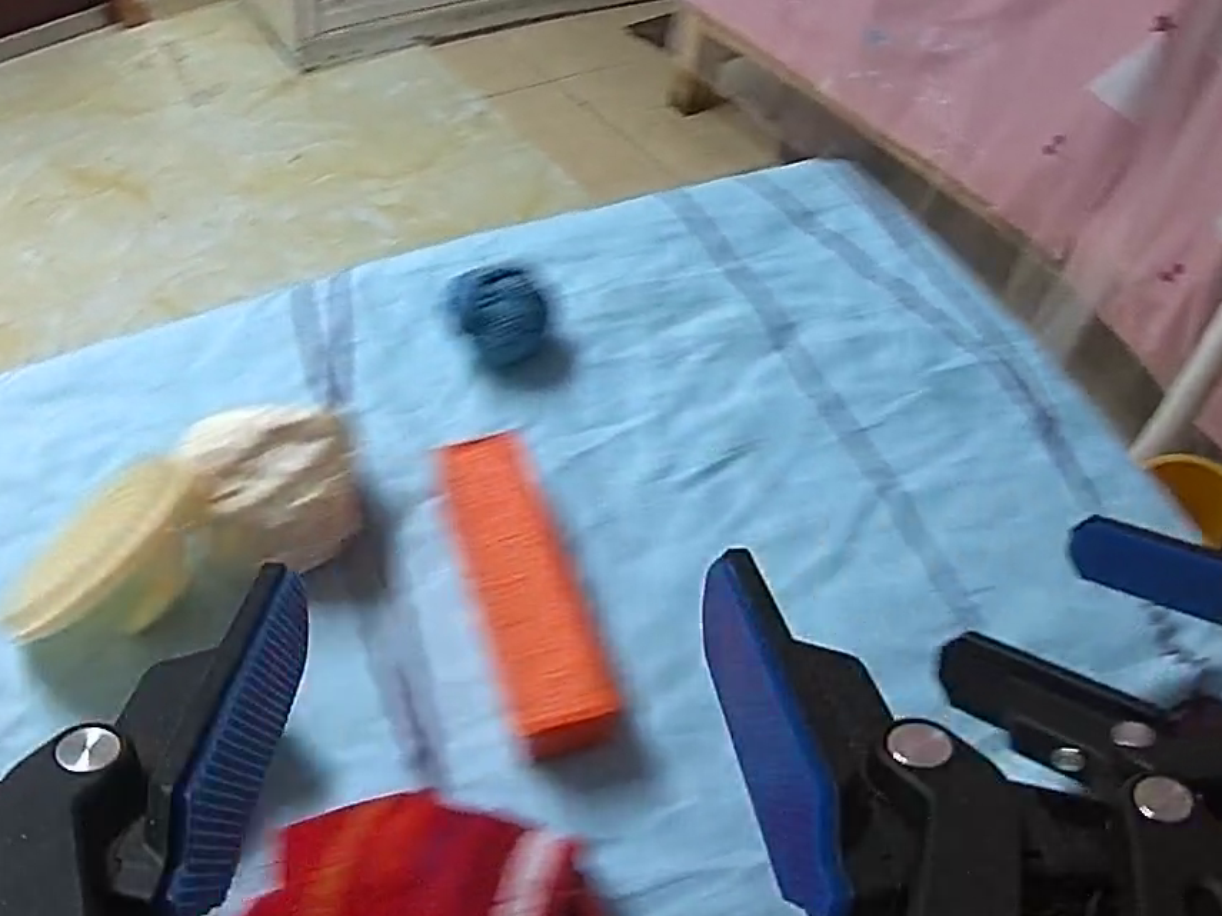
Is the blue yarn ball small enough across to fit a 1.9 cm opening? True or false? False.
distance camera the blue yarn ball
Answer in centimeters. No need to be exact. 29
